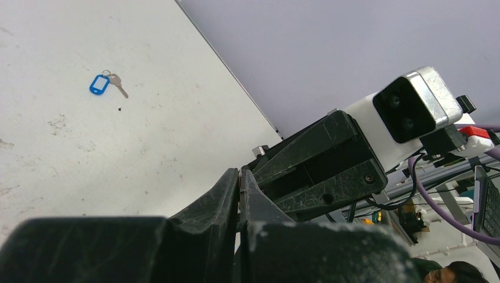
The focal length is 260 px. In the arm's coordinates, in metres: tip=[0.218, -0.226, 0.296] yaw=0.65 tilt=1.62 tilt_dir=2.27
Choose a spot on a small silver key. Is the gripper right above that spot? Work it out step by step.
Small silver key: pixel (115, 81)
Going straight down, the gripper lands at: (79, 274)
Gap right in the picture ≈ -0.079 m, ignoring height (the point only appears right of the landing spot because of the viewpoint)
Gap up in the picture ≈ 0.315 m
Picture right, in the arm's axes = (cos(yaw), sin(yaw)) = (cos(0.65), sin(0.65)) = (0.796, 0.605)
Picture up, in the arm's axes = (-sin(yaw), cos(yaw)) = (-0.605, 0.796)
Move = gap right * picture right + gap up * picture up = -0.079 * (0.796, 0.605) + 0.315 * (-0.605, 0.796) = (-0.253, 0.203) m
Goal = tip + move = (0.218, -0.226) + (-0.253, 0.203) = (-0.035, -0.023) m
Distance to move = sqrt((-0.253)^2 + 0.203^2) = 0.324 m
Lined up (within 0.02 m)? 0.324 >= 0.02, so no
